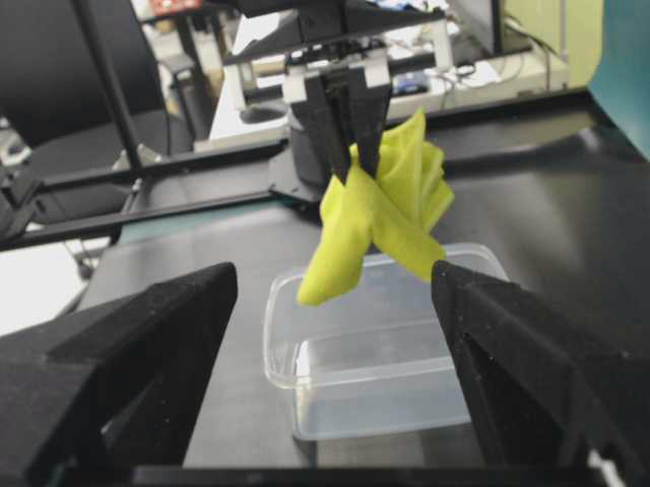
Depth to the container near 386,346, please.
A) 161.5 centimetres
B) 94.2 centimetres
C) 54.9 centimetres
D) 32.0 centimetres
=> C
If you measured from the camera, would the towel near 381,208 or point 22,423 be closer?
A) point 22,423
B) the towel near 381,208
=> A
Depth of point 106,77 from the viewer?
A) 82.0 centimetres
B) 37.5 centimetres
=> A
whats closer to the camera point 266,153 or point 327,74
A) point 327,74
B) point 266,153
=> A
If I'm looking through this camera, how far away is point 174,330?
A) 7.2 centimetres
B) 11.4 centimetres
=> B
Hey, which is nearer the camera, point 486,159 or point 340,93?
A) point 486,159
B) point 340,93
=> B
